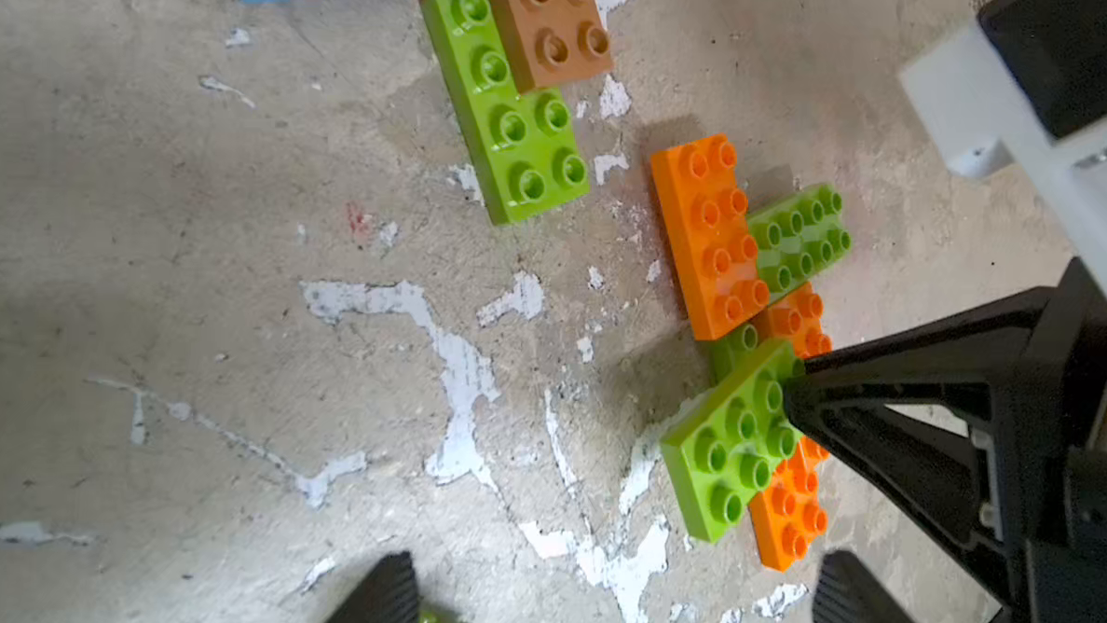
* **closest to lens, the orange plate at <703, 203> or the square lime brick at <517, 130>:** square lime brick
